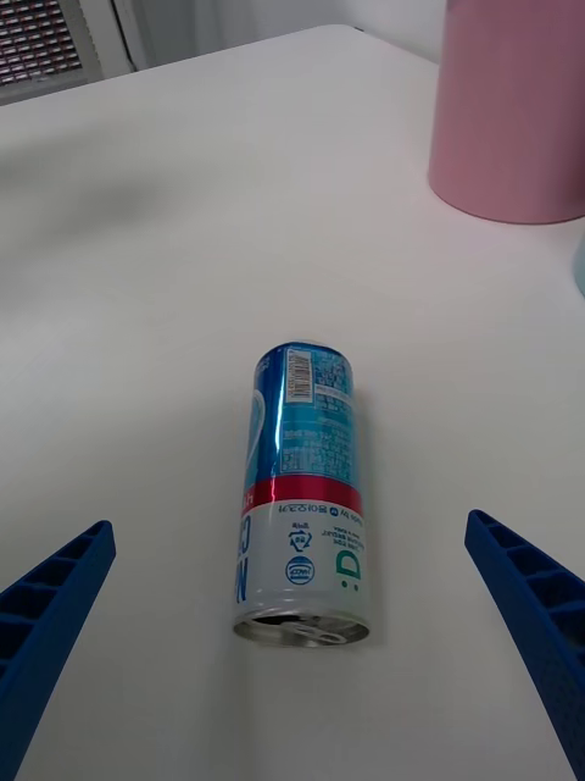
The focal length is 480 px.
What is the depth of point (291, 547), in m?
0.175
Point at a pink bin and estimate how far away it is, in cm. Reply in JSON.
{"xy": [511, 112], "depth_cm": 32.0}
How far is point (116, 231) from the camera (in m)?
0.420
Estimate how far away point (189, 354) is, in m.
0.314
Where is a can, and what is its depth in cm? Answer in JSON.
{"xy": [301, 546], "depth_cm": 17.5}
